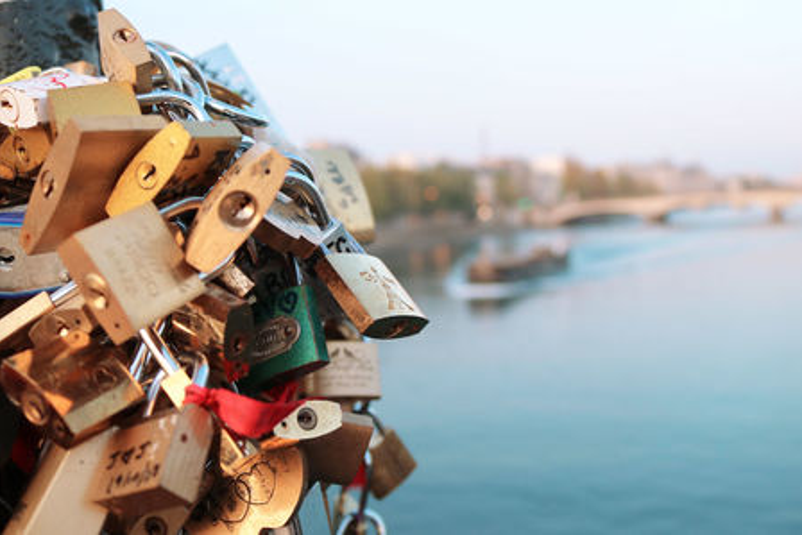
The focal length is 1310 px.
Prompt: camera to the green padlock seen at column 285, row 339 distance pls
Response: approx. 47.9 cm

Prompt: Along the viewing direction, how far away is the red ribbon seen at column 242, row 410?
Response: approx. 42.5 cm

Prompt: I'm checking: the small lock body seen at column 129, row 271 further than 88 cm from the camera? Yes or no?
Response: no

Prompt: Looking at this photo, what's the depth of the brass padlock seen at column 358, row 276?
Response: approx. 48.6 cm

